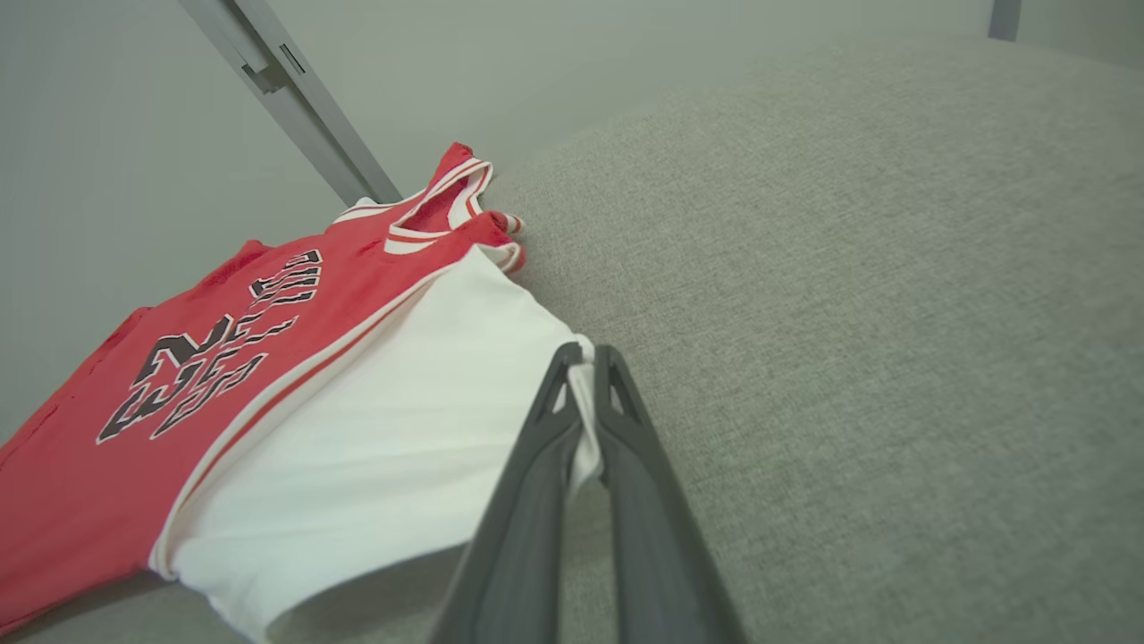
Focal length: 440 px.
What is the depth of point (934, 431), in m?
0.108
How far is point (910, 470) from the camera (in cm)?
10.4
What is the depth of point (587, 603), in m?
0.109
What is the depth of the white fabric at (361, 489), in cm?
12.8
